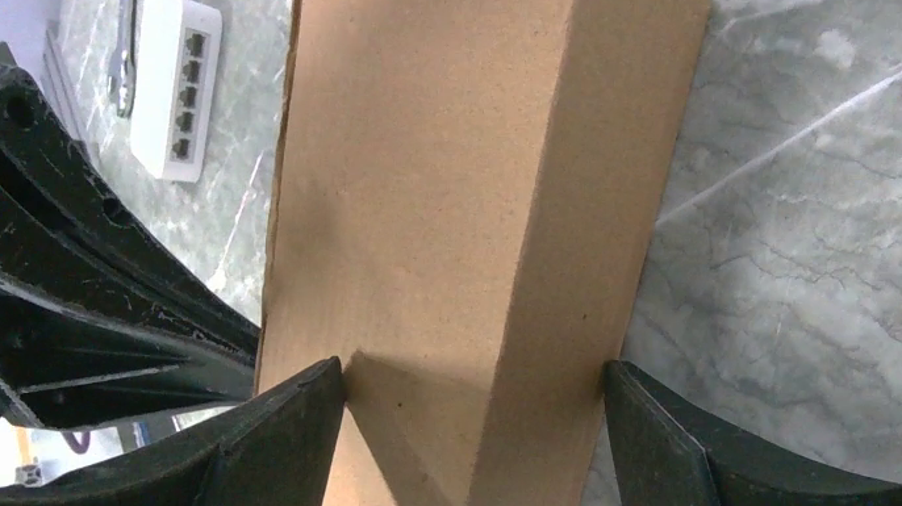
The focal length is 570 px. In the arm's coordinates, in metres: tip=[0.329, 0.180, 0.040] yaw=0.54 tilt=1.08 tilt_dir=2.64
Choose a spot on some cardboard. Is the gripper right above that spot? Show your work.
Cardboard: at (484, 109)
Where the gripper would land: (474, 375)
Gap right in the image ≈ 0.026 m
Gap up in the image ≈ 0.058 m
Image right, in the arm's axes = (cos(yaw), sin(yaw)) = (cos(0.54), sin(0.54)) = (0.858, 0.514)
Image up, in the arm's axes = (-sin(yaw), cos(yaw)) = (-0.514, 0.858)
Move = gap right × image right + gap up × image up = 0.026 × (0.858, 0.514) + 0.058 × (-0.514, 0.858) = (-0.008, 0.063) m
New position = tip + move = (0.329, 0.180) + (-0.008, 0.063) = (0.321, 0.243) m
Length of the move = √((-0.008)² + 0.063²) = 0.064 m
Lined up (within 0.02 m)? 0.064 ≥ 0.02, so no
